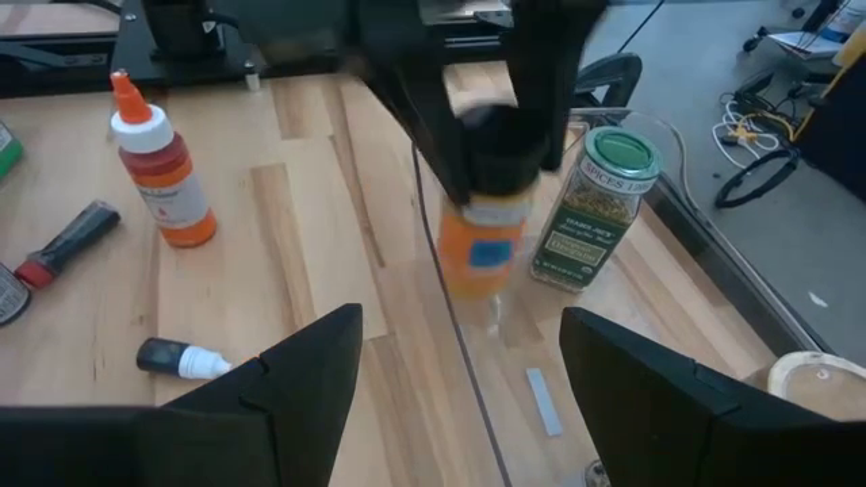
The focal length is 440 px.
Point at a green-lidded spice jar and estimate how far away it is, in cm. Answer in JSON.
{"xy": [596, 203], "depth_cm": 24.9}
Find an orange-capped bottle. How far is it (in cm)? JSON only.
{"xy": [163, 171], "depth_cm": 25.3}
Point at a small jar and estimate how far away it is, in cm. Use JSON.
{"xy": [481, 244], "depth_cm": 21.2}
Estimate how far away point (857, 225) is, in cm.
168.4
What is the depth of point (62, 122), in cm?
37.0
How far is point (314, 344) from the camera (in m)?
0.080
